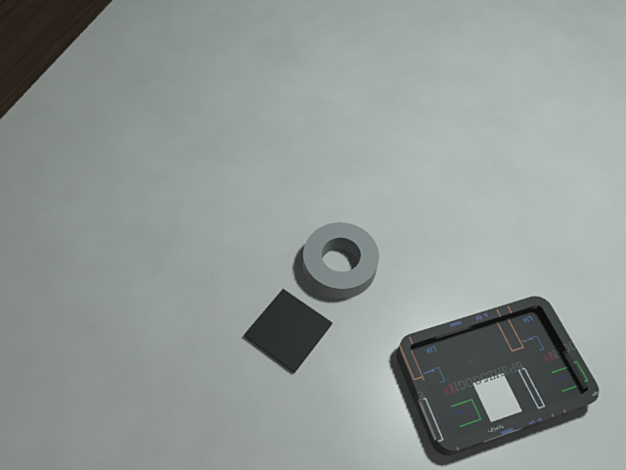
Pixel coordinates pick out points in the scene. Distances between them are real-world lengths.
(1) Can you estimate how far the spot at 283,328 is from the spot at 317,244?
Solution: around 74 millimeters
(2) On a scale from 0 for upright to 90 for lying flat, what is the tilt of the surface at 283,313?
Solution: around 90°
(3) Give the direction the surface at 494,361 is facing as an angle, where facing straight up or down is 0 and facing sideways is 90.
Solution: around 0°
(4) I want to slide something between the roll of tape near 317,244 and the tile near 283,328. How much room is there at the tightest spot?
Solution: around 16 millimeters
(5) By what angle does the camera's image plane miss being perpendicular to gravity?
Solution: around 31°
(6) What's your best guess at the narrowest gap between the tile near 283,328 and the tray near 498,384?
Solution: around 54 millimeters
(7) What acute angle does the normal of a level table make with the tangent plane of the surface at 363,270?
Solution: around 90°
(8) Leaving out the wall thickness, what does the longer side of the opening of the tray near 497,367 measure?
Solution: around 112 millimeters
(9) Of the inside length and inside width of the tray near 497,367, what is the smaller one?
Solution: around 71 millimeters
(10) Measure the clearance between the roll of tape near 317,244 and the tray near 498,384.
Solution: around 52 millimeters
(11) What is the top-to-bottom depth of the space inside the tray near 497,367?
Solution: around 10 millimeters
